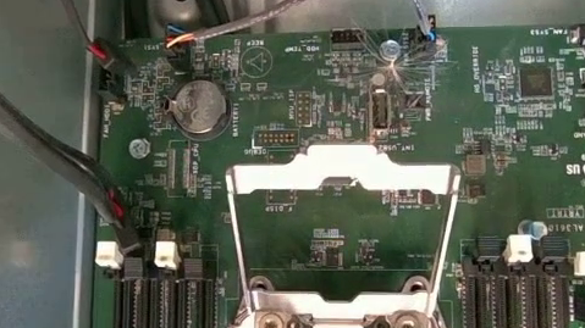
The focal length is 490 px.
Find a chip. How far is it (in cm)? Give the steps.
Position in the image: (535, 77)
Opposite edges: (519, 81), (551, 81)
Size in pixels = 551 - 519 = 32 px
Real size ≈ 1.2 cm
Depth = focal length · real size / size in pixels = 490 · 1.2 / 32 = 18.4 cm
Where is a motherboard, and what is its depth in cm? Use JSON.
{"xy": [556, 132], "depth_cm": 17.4}
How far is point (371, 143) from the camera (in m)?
0.177
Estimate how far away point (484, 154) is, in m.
0.175
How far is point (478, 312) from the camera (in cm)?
16.8
